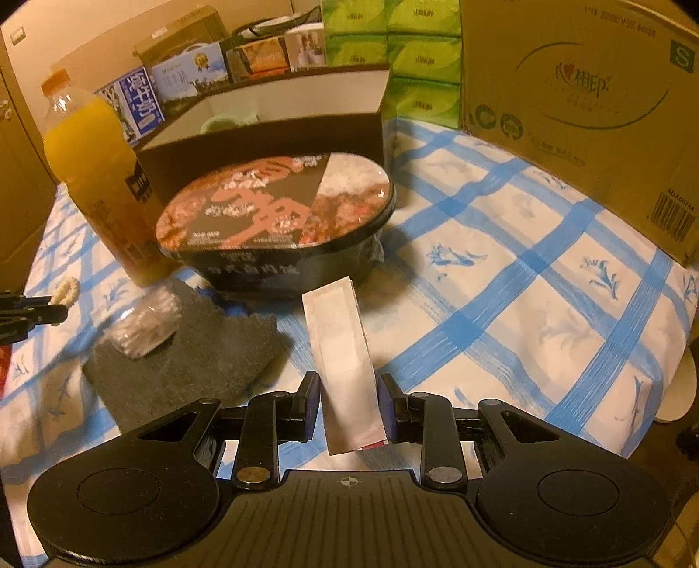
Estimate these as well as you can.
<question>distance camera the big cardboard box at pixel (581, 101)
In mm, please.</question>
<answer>256</answer>
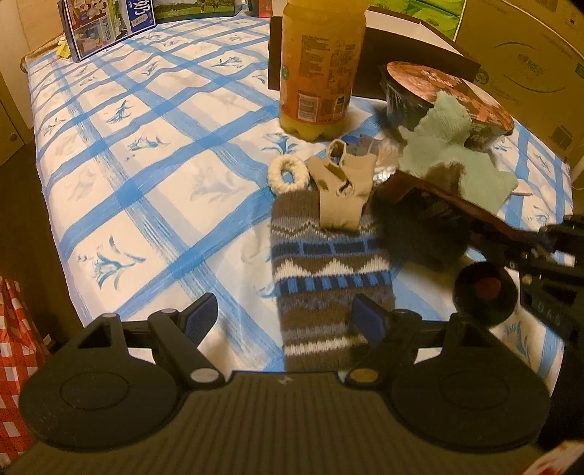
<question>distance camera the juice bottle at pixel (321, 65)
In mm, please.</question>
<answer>230</answer>
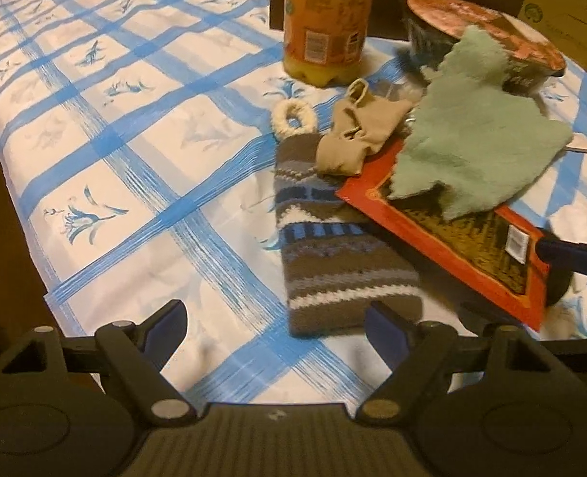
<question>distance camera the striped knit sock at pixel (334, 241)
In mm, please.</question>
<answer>222</answer>
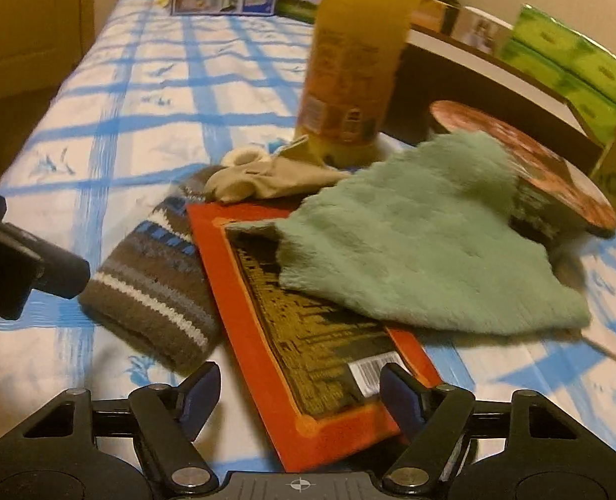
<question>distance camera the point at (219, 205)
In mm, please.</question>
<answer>223</answer>
